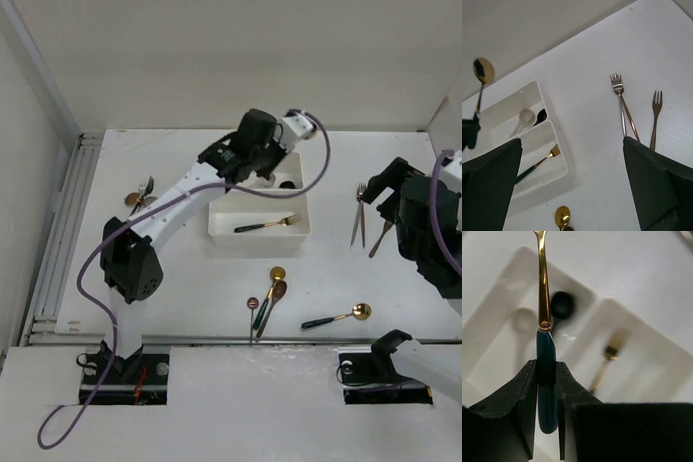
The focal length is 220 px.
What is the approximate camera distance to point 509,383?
100 mm

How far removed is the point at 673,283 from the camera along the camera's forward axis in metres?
0.358

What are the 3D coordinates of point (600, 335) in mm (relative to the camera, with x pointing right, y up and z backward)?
(37, 18, -361)

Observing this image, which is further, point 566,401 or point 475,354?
point 475,354

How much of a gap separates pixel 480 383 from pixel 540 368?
302mm

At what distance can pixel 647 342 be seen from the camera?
1.174ft

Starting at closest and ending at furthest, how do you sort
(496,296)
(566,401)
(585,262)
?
(566,401), (496,296), (585,262)

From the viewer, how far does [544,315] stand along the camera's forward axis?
0.125m

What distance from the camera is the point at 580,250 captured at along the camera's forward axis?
38.0 centimetres

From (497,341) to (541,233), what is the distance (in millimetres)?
309

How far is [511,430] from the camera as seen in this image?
5.9 cm

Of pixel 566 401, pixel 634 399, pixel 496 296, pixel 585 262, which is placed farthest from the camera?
pixel 585 262

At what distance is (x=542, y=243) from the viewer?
111 millimetres

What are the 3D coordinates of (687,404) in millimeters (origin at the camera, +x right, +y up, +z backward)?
(17, -9, -37)

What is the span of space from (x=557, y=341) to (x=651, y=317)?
0.507 ft

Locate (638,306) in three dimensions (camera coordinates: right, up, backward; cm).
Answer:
(9.6, 6.4, -36.3)

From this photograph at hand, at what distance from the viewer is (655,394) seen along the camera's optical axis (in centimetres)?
35.1

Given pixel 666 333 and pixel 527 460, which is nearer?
pixel 527 460

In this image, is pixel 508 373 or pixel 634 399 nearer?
pixel 634 399

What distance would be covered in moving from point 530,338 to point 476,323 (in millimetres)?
95

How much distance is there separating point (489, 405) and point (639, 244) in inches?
14.67

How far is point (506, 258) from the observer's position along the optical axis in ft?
1.303

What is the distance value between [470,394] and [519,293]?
0.193 meters
